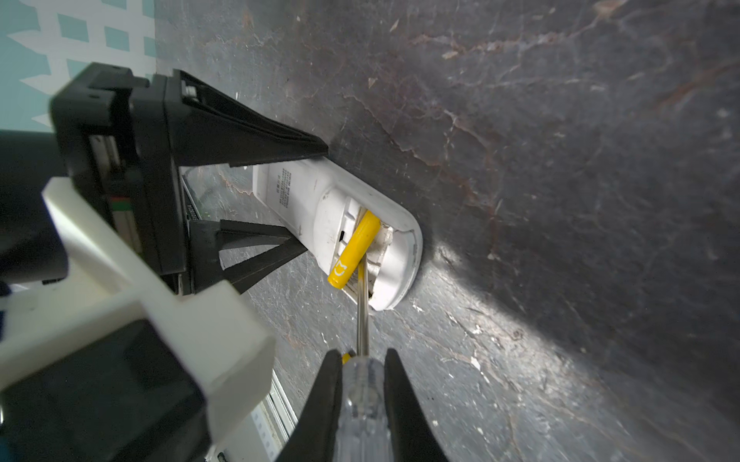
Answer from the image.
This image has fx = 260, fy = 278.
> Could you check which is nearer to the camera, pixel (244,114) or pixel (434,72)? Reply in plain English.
Pixel (434,72) is nearer.
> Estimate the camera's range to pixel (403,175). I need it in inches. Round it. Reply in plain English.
Depth: 5 inches.
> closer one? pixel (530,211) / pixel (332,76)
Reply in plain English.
Looks like pixel (530,211).
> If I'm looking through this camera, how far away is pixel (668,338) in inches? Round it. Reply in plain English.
Its depth is about 3 inches.
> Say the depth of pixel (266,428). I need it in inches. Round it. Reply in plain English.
Somewhere near 12 inches.
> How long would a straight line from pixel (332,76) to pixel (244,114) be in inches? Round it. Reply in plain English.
Looks like 2 inches.
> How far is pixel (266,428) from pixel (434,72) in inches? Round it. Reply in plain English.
Just about 15 inches.
